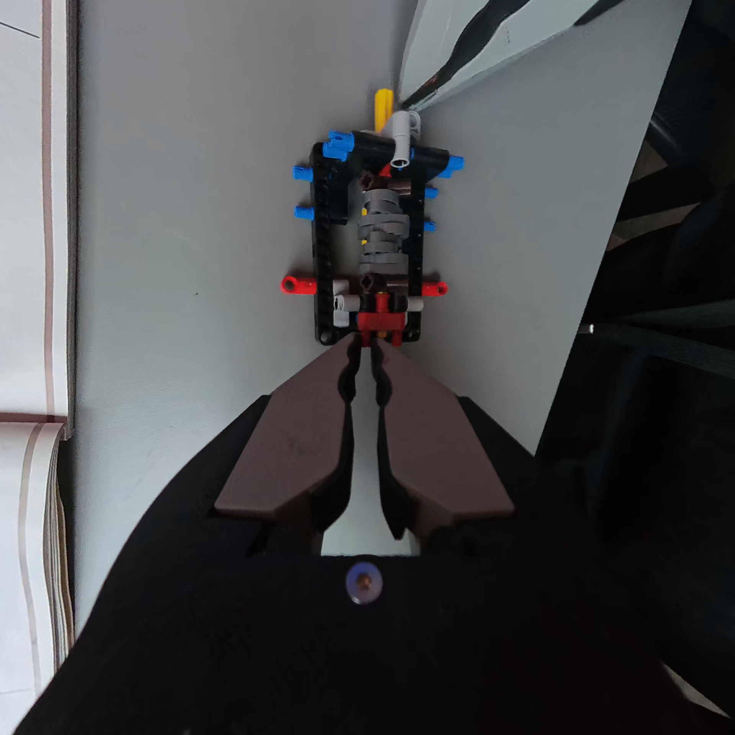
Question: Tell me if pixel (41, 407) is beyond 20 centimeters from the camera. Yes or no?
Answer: No

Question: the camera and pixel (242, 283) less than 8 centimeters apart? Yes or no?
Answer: No

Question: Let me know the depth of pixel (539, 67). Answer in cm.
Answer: 17.0

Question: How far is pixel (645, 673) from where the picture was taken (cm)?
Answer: 4.4

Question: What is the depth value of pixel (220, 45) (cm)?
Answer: 12.0

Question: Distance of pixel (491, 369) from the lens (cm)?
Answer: 20.4

